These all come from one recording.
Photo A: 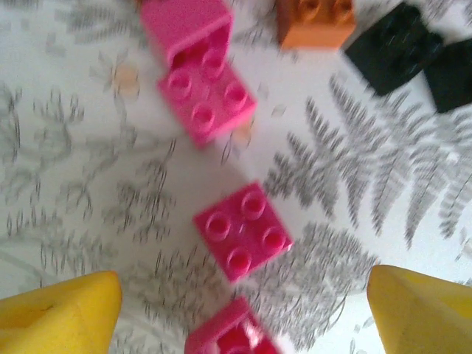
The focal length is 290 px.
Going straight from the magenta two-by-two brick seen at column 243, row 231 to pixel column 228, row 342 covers 0.045 m.
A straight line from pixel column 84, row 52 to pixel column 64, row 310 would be 0.116 m long.
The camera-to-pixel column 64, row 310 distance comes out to 0.067 m.
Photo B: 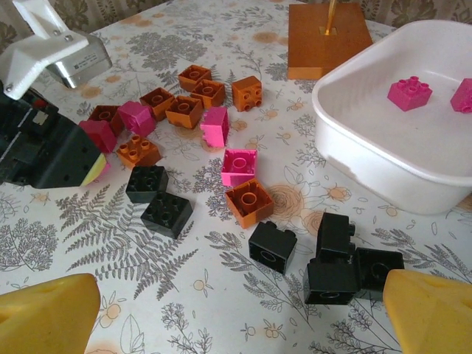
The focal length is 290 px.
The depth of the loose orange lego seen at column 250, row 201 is 0.257 m.
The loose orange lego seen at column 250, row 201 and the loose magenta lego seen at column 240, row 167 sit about 0.042 m from each other.
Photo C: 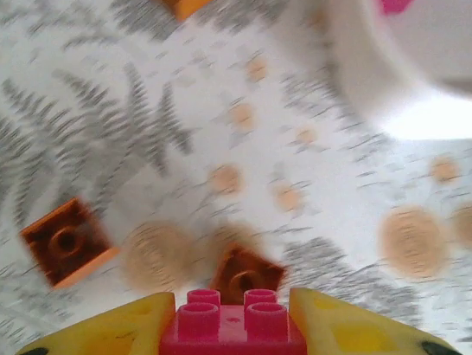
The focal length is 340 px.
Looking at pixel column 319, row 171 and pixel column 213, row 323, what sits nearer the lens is pixel column 213, row 323.
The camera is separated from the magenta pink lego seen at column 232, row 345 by 0.067 m.
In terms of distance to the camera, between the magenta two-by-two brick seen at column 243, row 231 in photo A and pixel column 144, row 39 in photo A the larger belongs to pixel column 144, row 39 in photo A.
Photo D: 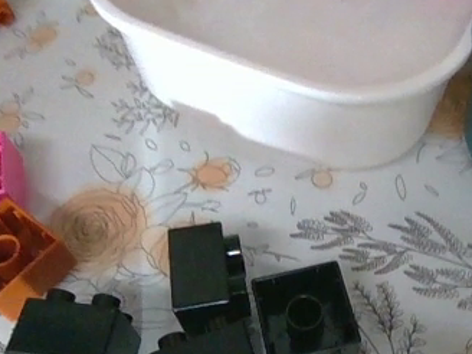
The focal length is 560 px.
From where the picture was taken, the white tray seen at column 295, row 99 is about 0.202 m away.
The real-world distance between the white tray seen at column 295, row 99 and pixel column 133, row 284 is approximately 0.097 m.
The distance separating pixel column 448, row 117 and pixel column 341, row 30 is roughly 0.076 m.
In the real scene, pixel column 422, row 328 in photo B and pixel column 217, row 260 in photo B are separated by 0.177 m, point to point.
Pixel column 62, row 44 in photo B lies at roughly 0.210 m from the camera.
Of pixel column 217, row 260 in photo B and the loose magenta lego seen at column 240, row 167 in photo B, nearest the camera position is pixel column 217, row 260 in photo B.
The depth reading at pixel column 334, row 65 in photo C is 0.228 m.
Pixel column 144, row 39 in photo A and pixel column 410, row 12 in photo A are 0.127 m apart.
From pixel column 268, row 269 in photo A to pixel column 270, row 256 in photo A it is 0.022 m.
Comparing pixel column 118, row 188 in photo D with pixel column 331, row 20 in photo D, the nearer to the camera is pixel column 118, row 188 in photo D.
